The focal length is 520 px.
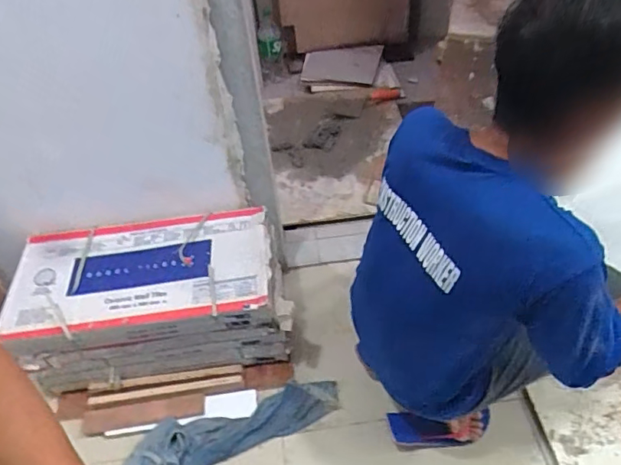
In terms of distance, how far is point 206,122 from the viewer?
1.181 meters

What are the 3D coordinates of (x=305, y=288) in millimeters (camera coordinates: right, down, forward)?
(-16, 170, 1579)

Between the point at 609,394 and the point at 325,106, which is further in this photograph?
the point at 325,106

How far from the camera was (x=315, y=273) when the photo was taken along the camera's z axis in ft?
5.209

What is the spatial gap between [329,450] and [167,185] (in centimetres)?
77.4

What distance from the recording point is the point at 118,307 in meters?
1.191

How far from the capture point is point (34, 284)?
1.251m

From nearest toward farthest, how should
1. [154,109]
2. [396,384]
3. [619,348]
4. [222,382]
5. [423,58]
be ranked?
[619,348]
[396,384]
[154,109]
[222,382]
[423,58]

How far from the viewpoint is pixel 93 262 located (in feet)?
4.212

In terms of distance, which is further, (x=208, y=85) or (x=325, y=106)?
(x=325, y=106)

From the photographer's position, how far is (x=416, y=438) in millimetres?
1222

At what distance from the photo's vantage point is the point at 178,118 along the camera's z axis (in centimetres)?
120.1

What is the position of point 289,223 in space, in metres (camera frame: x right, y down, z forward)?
(-0.067, -0.028, 1.640)

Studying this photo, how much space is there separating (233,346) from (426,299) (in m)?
0.591

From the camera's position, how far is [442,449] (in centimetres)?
121.6

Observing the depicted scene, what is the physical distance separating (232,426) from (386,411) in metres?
0.379

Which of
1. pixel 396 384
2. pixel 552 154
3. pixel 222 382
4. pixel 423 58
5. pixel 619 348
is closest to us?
pixel 619 348

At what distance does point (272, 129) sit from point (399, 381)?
1.072 m

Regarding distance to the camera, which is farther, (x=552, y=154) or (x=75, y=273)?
(x=75, y=273)

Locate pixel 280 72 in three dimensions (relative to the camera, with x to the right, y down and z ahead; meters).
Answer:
(-0.125, -0.674, 2.204)

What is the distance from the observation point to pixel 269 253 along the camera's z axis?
1.245 m

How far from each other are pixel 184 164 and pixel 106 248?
0.286 meters

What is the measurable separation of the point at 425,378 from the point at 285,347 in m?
0.445
